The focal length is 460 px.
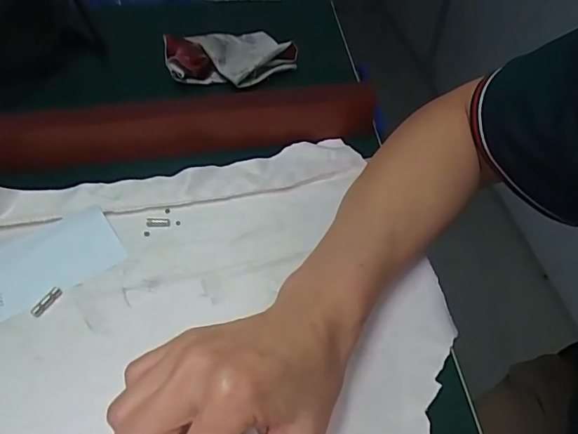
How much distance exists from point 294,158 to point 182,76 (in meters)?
0.15

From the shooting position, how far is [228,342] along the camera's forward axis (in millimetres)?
202

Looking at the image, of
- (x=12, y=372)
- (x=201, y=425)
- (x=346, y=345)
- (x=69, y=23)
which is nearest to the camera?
(x=201, y=425)

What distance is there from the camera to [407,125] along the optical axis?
0.33 metres

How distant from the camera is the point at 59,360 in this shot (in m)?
0.26

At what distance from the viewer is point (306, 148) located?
37.8 centimetres

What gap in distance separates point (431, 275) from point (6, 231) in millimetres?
286

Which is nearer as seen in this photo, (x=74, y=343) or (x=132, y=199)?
(x=74, y=343)

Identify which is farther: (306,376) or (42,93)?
(42,93)

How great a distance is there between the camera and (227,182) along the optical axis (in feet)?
1.16

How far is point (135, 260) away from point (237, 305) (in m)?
0.08

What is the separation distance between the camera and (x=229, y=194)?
34.4 centimetres

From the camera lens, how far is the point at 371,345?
0.864ft

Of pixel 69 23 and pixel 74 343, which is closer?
pixel 74 343

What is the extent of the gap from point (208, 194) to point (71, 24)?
26.2cm

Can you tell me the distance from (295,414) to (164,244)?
0.16 meters

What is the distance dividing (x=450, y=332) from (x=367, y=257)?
0.234 feet

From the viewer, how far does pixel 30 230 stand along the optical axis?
316mm

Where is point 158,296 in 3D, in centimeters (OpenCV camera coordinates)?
(-8.1, 5.0, 28.5)

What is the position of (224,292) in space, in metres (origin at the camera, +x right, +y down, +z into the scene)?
(-0.041, 0.047, 0.288)

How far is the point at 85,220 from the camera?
322 millimetres

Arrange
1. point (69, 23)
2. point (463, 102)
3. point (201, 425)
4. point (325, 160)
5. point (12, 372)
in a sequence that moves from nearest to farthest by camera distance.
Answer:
point (201, 425) < point (12, 372) < point (463, 102) < point (325, 160) < point (69, 23)

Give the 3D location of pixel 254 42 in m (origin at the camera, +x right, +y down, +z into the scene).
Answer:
(-0.037, -0.189, 0.498)
